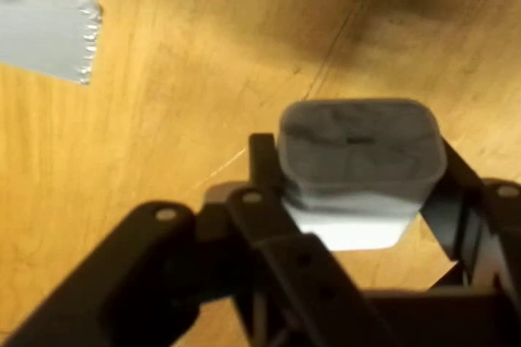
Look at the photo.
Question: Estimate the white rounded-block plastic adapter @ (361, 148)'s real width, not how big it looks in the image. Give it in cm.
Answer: Around 4.2 cm across.

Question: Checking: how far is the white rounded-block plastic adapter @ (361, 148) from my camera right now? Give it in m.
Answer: About 0.138 m from the camera.

